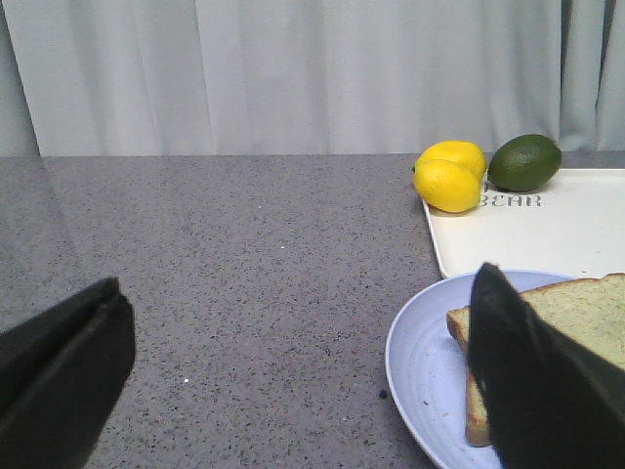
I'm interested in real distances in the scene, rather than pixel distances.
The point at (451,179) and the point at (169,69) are 43.3 cm apart.
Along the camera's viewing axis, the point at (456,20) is 65.7 cm out.
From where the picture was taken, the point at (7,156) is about 79.5 cm away.
